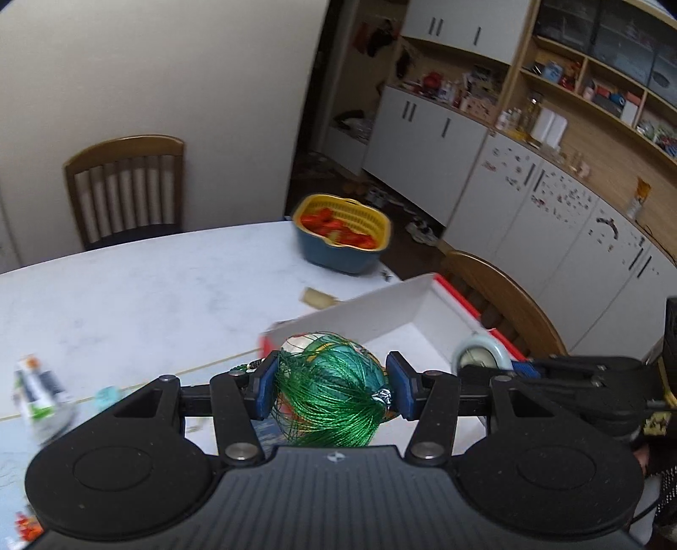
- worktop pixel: (148, 296)
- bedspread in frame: no
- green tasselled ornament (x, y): (334, 380)
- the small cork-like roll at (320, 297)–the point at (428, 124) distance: 202 cm
